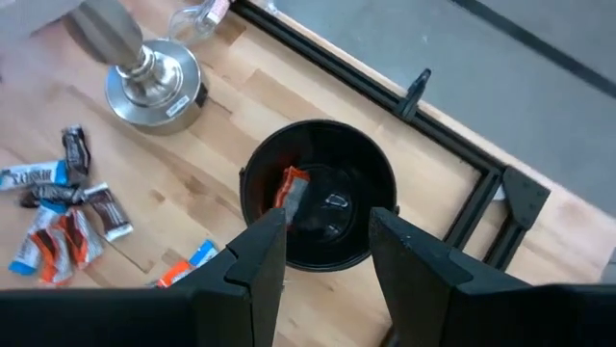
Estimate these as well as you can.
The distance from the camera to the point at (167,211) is 40.9 centimetres.
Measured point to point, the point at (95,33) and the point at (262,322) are 33.1 centimetres apart.
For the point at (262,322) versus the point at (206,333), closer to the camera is the point at (206,333).
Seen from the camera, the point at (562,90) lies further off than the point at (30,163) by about 94.1 centimetres.
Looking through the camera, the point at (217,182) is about 41.7 centimetres away.
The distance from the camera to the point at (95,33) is 28.9 centimetres.
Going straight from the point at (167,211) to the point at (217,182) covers 7.3 centimetres.
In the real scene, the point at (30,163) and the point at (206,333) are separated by 52.8 centimetres, point to point.
